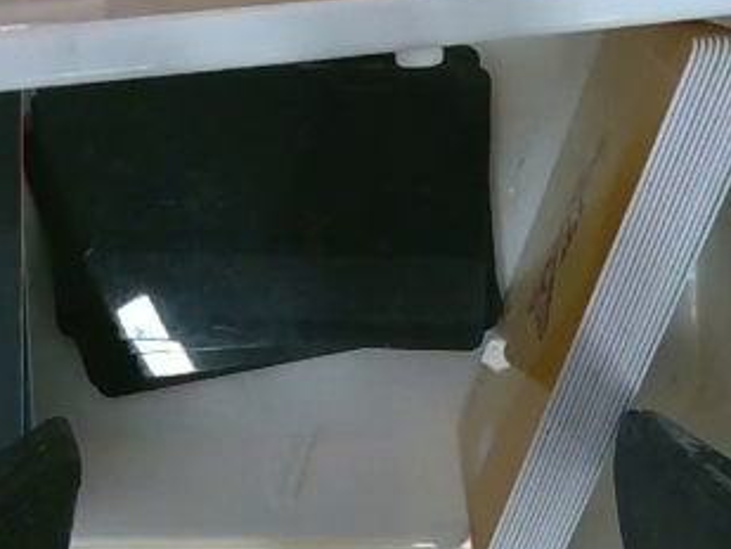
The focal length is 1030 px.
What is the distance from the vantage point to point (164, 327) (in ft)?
0.666

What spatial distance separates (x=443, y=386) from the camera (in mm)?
210

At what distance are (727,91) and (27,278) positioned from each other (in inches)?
5.31

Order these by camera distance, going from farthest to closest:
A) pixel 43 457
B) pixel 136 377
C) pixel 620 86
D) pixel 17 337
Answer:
pixel 136 377 → pixel 17 337 → pixel 620 86 → pixel 43 457

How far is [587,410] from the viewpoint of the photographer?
0.487 ft

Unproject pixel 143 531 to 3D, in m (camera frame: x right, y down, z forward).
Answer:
(-0.041, 0.048, 0.188)

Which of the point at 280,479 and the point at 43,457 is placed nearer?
the point at 43,457

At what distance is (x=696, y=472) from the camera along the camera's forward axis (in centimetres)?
11.7

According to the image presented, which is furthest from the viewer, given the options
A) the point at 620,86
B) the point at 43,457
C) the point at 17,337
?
the point at 17,337

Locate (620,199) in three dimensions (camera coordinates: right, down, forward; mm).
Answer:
(36, -10, 144)

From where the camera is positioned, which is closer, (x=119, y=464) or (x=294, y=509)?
(x=294, y=509)

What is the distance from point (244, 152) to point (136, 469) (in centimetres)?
7.1

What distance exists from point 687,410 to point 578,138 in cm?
5.6

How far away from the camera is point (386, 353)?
0.210 m

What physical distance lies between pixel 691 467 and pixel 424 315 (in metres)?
0.084

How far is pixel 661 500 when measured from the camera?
0.126 metres

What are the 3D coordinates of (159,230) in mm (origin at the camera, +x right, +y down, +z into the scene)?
(-40, -8, 198)

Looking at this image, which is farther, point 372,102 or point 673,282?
point 372,102

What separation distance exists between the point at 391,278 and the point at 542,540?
0.200 ft

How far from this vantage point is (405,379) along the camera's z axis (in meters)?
0.211

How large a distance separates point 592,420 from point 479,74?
2.65 inches

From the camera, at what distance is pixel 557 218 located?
0.579ft

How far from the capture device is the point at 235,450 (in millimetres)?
213
